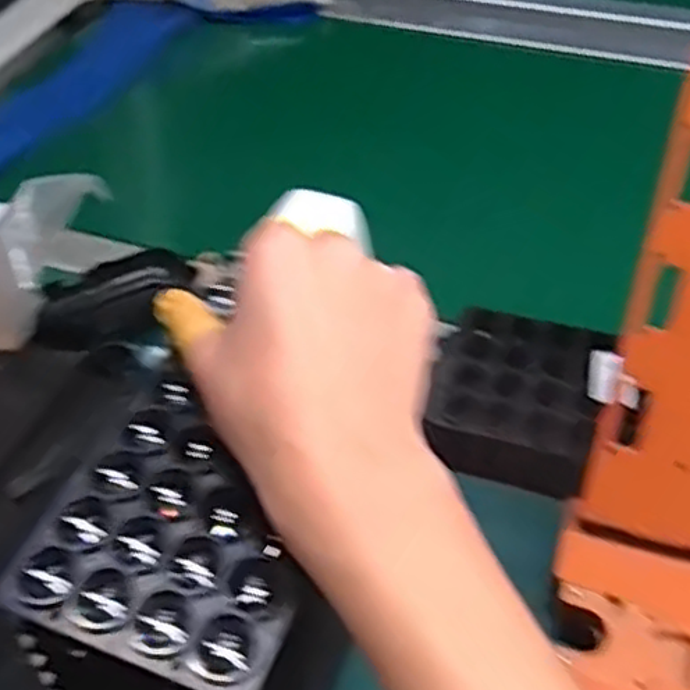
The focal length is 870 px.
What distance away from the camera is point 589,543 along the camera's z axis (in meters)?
0.445

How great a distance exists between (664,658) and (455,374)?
19.5 cm

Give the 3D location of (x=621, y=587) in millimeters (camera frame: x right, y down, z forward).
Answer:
(134, 118, 431)

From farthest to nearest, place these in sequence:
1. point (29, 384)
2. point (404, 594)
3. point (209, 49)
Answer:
point (209, 49) > point (29, 384) > point (404, 594)

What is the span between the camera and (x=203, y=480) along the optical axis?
333 mm

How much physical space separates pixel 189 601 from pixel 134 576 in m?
0.023

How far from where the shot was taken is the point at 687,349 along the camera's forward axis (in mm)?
425

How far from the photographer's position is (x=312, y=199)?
50.4 cm

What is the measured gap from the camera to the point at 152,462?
13.28 inches

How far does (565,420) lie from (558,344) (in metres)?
0.054

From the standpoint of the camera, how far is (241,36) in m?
0.931

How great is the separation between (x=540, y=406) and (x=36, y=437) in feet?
0.957

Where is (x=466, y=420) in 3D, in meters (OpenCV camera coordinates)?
(0.068, 0.043, 0.497)

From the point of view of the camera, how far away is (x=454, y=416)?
0.497m

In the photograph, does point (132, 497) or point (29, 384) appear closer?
point (132, 497)

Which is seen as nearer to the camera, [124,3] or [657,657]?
[657,657]

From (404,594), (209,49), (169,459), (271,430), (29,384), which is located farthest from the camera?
(209,49)

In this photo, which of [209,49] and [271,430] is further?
[209,49]

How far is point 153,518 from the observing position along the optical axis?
32.1 centimetres

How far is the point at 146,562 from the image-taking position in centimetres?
30.9

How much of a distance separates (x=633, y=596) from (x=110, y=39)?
0.759 m

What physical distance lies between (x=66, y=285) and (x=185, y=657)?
36.3 cm

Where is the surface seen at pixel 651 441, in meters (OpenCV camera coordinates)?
(0.149, 0.047, 0.434)
